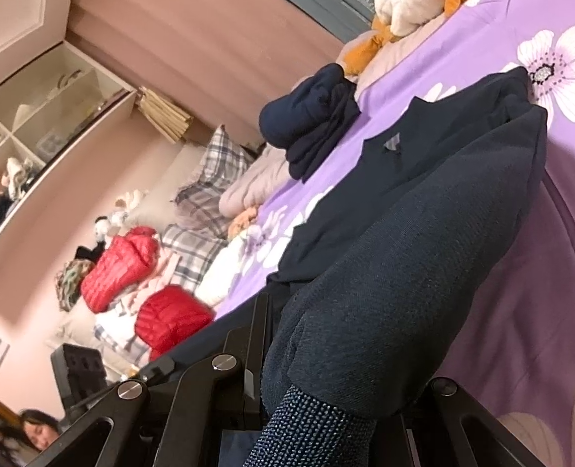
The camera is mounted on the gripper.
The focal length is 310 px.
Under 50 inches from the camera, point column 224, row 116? no
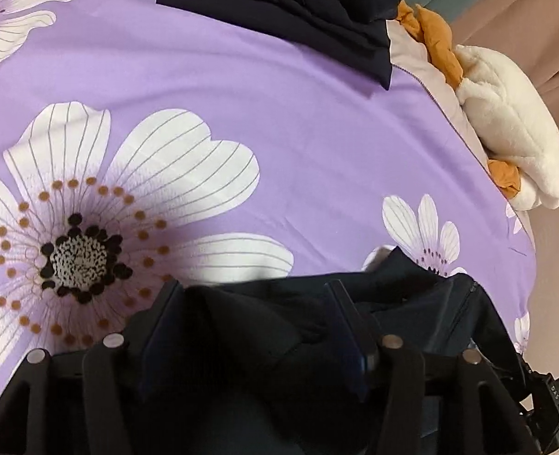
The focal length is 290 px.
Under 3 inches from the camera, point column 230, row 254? no
